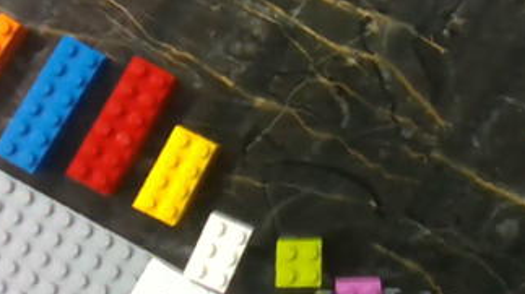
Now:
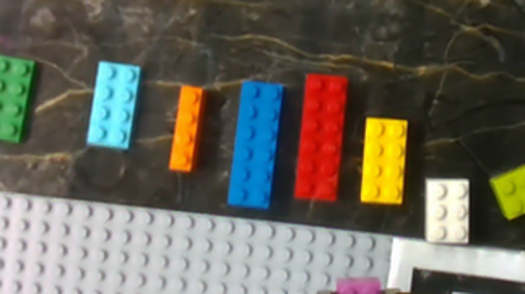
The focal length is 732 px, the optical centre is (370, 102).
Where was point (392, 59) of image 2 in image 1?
[234, 78]
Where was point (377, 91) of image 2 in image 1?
[205, 104]
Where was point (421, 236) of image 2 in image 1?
[182, 267]
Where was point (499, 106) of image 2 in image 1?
[320, 170]
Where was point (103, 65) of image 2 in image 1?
out of view
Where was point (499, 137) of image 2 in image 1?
[307, 201]
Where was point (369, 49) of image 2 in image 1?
[215, 59]
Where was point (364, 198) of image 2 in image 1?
[137, 205]
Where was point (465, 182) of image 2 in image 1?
[248, 231]
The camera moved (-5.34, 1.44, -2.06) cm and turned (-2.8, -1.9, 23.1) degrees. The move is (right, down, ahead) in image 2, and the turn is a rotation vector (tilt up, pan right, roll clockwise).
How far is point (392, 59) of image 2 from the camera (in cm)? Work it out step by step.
In image 1: (234, 78)
Lens distortion: small
Corrected for the turn = (234, 78) rotated by (2.8, 1.9, -23.1) degrees = (253, 94)
Disparity in x = 253 - 392 = -139 px
Pixels from centre = 253 - 370 = -117 px
Depth = (focal length × move right - pixels from centre × move ahead) / disparity = (732 × (-5.34) - (-117) × (-2.06)) / (-139) = (-3908.88 - 241.02) / (-139) = -4149.9 / (-139) = 29.9 cm
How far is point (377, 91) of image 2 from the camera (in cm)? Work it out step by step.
In image 1: (205, 104)
Lens distortion: small
Corrected for the turn = (205, 104) rotated by (2.8, 1.9, -23.1) degrees = (237, 129)
Disparity in x = 237 - 377 = -140 px
Pixels from centre = 237 - 370 = -133 px
Depth = (focal length × move right - pixels from centre × move ahead) / disparity = (732 × (-5.34) - (-133) × (-2.06)) / (-140) = (-3908.88 - 273.98) / (-140) = -4182.86 / (-140) = 29.9 cm
